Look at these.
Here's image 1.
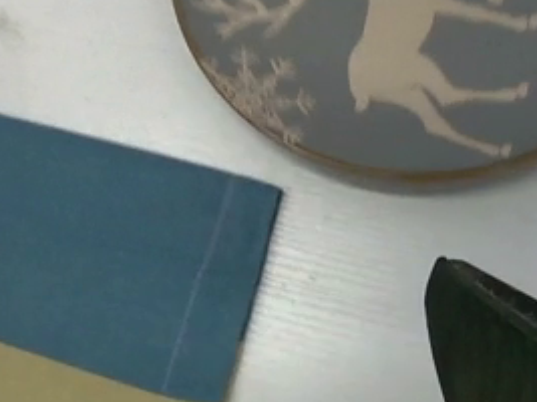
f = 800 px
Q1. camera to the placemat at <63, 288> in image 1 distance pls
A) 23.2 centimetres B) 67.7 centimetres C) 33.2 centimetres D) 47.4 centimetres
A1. C

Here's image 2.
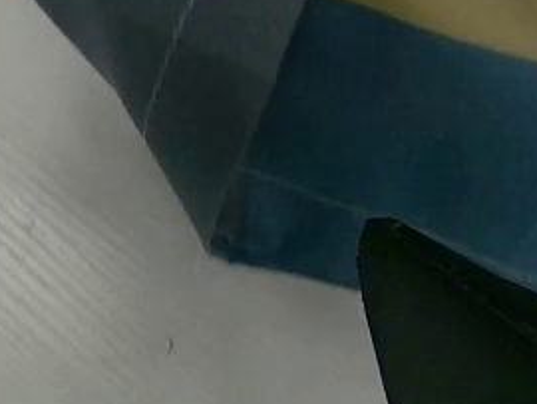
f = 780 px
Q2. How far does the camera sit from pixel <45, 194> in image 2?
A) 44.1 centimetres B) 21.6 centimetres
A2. B

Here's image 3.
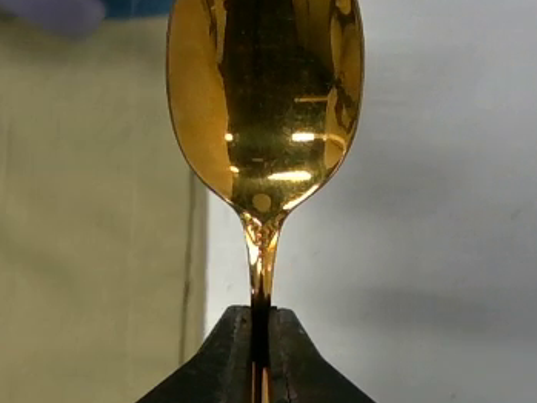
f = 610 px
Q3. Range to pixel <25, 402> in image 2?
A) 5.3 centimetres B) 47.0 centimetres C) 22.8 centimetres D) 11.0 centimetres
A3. C

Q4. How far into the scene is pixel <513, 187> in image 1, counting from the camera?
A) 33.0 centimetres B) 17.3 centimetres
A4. A

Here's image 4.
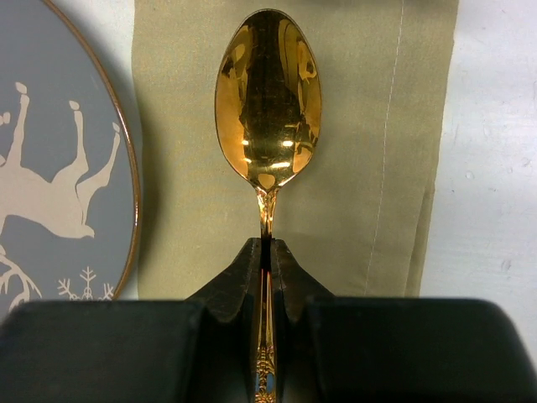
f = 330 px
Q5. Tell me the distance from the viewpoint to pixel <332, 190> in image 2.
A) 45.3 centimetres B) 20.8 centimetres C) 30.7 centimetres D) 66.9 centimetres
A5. B

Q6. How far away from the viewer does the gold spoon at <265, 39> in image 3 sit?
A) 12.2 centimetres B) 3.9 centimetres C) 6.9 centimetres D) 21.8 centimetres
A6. A

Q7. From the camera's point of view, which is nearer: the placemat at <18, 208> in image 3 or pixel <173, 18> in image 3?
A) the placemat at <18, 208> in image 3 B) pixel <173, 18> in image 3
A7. B

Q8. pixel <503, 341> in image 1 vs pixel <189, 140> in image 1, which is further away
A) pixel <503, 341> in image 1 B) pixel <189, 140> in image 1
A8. B

